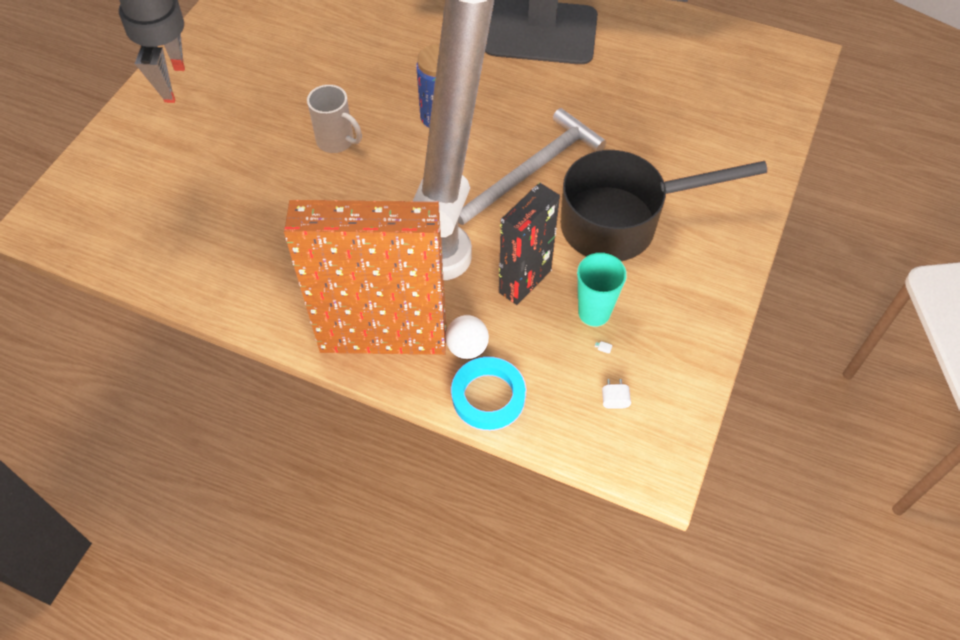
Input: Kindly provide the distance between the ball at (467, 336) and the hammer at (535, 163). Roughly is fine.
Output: 0.4 meters
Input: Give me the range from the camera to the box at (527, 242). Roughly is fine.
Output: 1.4 meters
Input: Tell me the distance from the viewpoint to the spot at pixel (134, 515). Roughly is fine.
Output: 2.2 meters
